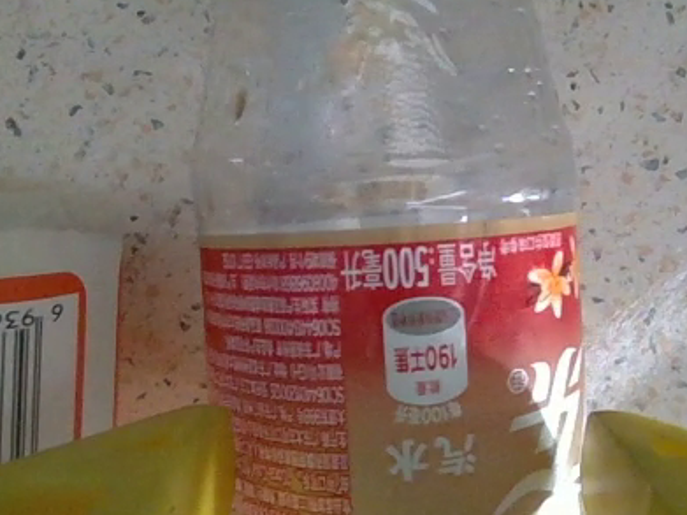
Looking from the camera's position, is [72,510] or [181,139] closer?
[72,510]

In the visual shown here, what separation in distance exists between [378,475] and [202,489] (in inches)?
0.89

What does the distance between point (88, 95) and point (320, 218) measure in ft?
0.244

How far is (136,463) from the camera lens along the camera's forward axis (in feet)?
0.253

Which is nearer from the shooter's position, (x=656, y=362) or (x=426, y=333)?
(x=426, y=333)

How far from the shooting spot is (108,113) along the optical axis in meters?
0.145

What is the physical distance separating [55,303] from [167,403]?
56 mm

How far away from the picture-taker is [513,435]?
3.70 inches

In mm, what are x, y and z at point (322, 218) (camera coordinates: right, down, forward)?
(-3, -6, 97)

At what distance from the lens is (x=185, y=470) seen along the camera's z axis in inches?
3.14

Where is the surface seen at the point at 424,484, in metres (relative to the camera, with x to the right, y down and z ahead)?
(0.011, 0.030, 0.092)

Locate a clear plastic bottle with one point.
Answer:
(390, 354)

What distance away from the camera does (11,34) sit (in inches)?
5.64

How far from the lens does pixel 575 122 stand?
14.6cm

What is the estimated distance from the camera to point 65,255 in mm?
100

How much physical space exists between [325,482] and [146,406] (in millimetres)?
67

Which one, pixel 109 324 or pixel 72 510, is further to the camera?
pixel 109 324

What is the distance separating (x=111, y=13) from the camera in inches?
5.64
